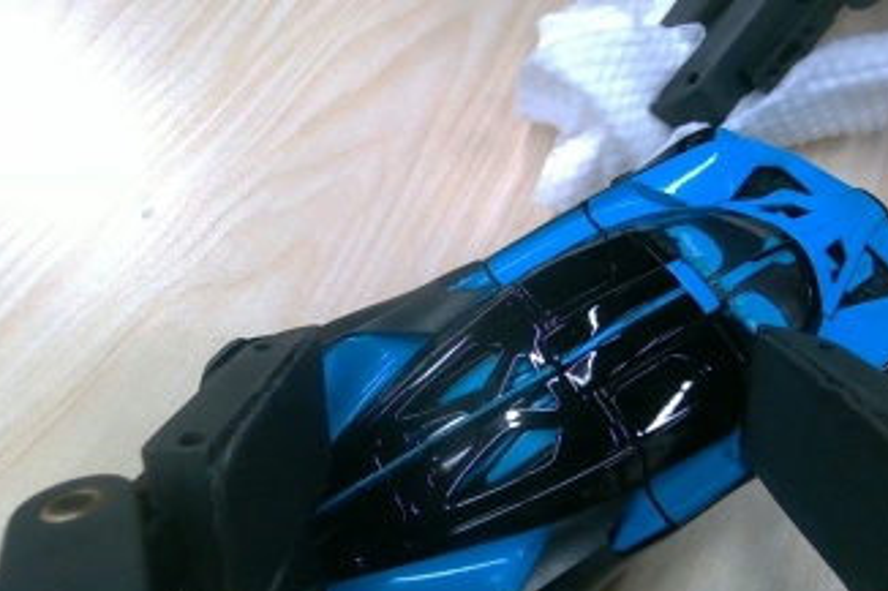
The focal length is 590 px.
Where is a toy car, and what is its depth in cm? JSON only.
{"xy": [532, 385], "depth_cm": 9.7}
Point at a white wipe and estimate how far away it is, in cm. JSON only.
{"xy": [606, 61], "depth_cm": 14.0}
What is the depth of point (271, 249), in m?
0.150
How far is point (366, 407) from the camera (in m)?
0.099
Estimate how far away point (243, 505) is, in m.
0.063
